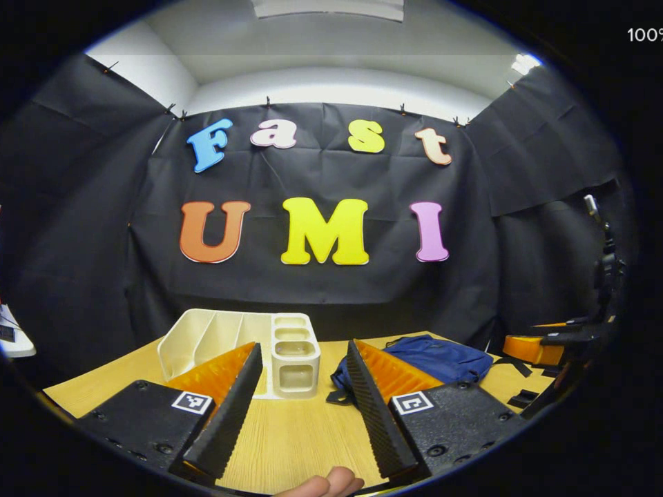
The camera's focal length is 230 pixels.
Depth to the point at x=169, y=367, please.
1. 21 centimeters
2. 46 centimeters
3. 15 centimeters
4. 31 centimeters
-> 4.
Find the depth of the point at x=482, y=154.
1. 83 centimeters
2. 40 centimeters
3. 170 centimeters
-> 1.
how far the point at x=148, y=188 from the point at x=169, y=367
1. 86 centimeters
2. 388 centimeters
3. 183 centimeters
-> 1.
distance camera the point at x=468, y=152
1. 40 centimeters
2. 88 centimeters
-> 2.
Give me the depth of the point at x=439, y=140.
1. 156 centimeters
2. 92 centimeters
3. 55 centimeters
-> 2.
